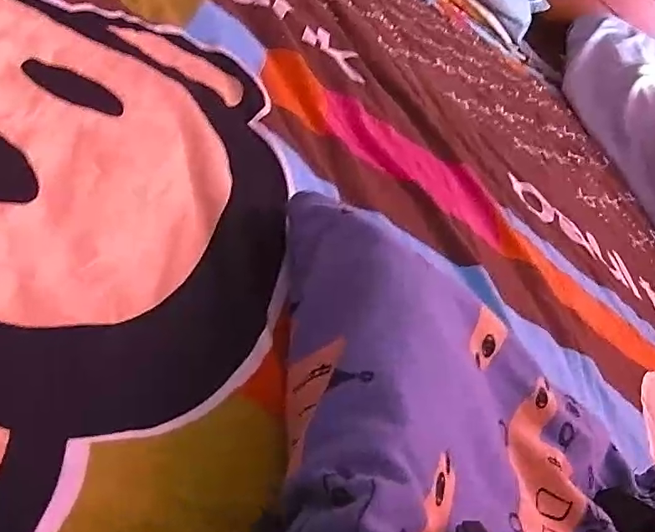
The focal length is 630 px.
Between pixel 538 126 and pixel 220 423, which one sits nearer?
pixel 220 423

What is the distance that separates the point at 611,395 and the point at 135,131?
325mm

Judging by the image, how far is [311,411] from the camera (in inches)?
6.39

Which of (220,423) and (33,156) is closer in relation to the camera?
(220,423)

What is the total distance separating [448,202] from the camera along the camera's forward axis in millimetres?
430

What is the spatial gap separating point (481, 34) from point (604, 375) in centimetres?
103.3

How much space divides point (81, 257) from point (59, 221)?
16 mm

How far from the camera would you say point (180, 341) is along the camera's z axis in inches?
7.40

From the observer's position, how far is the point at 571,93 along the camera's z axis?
1.233m

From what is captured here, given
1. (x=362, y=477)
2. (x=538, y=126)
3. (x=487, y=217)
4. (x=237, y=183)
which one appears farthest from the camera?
(x=538, y=126)

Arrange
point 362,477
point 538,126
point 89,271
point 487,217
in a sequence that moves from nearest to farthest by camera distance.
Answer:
1. point 362,477
2. point 89,271
3. point 487,217
4. point 538,126

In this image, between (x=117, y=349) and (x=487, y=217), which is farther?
(x=487, y=217)

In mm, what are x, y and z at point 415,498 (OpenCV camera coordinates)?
(20, 53, 136)

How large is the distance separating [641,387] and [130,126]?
1.281ft

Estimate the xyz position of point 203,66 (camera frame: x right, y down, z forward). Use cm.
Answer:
(-7.2, -11.7, 34.5)

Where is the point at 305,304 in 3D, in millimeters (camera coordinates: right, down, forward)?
(-7, 12, 199)

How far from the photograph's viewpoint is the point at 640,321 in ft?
1.727

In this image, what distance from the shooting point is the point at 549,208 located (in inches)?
22.71

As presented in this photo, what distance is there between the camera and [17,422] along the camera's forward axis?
0.437 feet

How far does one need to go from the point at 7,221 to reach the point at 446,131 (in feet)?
1.468

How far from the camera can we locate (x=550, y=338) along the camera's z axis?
0.374 m

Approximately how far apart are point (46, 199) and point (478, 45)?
1050 millimetres

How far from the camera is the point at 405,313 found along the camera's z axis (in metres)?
0.183
